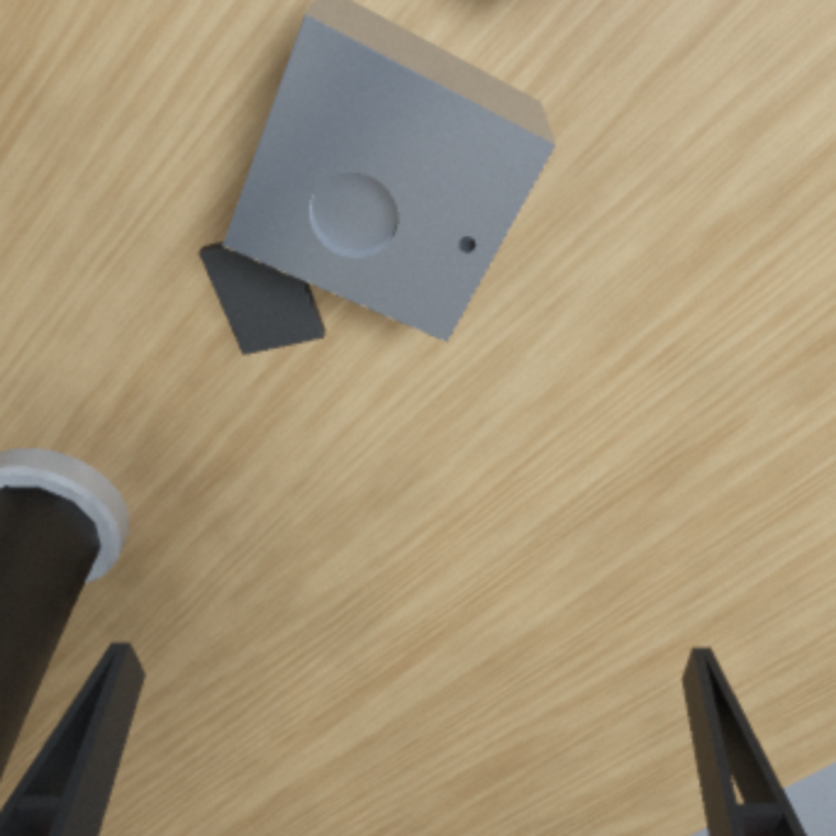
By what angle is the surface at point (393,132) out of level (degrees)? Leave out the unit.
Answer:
0
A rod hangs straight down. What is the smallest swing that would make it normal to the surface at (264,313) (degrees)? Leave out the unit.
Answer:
0
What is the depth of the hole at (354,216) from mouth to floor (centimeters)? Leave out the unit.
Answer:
0.8
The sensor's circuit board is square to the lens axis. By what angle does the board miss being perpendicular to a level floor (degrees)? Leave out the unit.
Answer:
56
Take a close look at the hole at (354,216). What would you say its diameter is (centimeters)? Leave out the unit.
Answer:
3.5
